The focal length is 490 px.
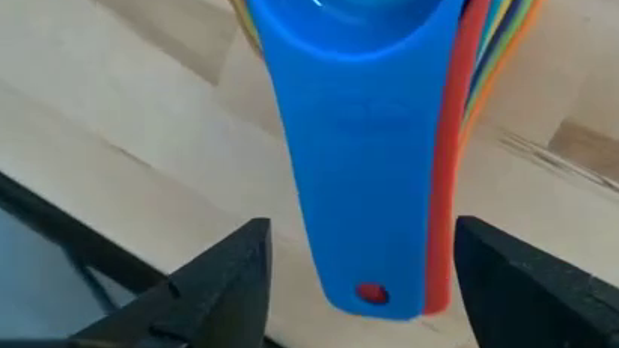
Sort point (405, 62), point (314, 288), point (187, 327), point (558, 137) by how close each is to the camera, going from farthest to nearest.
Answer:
point (314, 288) → point (558, 137) → point (405, 62) → point (187, 327)

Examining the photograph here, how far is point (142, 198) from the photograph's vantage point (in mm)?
240

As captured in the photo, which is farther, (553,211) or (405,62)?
(553,211)

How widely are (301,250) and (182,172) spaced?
6.6cm

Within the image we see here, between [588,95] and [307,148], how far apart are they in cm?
10.4

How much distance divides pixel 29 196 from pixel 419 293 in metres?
0.224

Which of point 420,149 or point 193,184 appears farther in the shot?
point 193,184

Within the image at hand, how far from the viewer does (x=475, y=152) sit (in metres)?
0.179

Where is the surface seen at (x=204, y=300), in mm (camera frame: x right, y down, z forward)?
(-15, 17, 69)

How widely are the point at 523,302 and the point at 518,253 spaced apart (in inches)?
0.41

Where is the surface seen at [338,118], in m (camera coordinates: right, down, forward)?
(0.007, -0.013, 0.117)

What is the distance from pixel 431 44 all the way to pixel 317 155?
0.039m

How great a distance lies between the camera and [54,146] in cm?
25.0

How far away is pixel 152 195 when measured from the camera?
23.7cm

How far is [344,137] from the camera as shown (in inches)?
4.68

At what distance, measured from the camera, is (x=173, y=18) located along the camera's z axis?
8.11 inches

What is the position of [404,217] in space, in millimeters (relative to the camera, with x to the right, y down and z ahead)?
(24, 11, 125)

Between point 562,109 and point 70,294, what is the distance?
10.31 inches

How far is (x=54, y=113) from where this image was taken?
244 millimetres

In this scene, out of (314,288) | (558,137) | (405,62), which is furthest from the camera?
(314,288)

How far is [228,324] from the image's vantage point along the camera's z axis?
0.242 ft

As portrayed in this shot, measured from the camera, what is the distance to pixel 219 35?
0.201 m

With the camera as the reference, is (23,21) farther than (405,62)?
Yes
